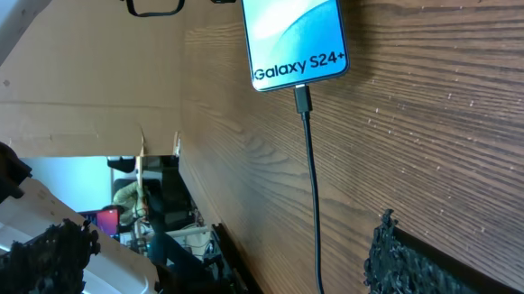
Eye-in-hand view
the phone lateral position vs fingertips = 0.04 m to the right
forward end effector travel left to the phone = 0.17 m
